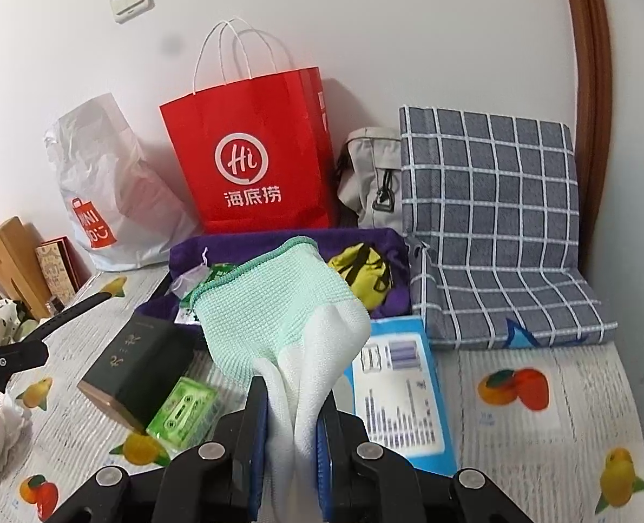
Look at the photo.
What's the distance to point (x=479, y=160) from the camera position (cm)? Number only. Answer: 38.7
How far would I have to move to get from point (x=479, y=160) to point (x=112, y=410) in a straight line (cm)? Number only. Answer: 51.6
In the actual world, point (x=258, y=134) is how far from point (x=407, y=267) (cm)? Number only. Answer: 27.6
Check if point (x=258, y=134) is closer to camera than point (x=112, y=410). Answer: no
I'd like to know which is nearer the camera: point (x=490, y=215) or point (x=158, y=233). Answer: point (x=490, y=215)
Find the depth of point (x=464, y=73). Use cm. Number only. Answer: 46.3
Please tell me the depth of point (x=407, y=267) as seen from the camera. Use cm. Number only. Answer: 41.7
